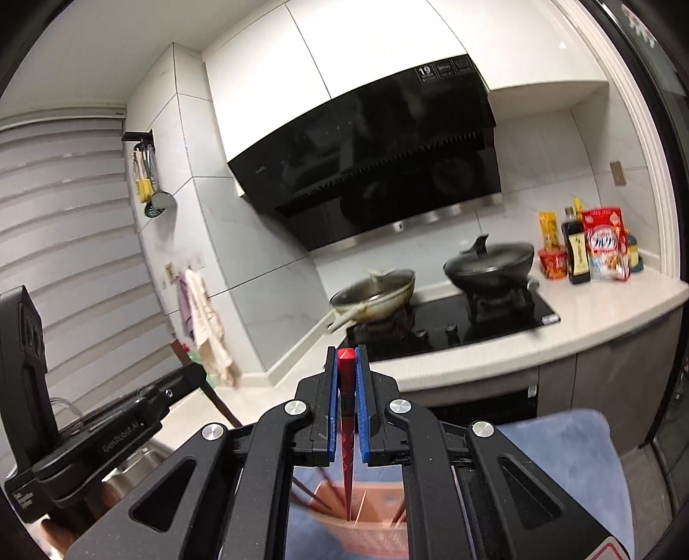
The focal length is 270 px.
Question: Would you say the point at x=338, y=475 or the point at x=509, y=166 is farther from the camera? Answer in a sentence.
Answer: The point at x=509, y=166 is farther.

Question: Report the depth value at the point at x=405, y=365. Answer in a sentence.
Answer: That's 708 millimetres.

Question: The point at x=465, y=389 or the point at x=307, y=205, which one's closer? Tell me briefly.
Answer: the point at x=465, y=389

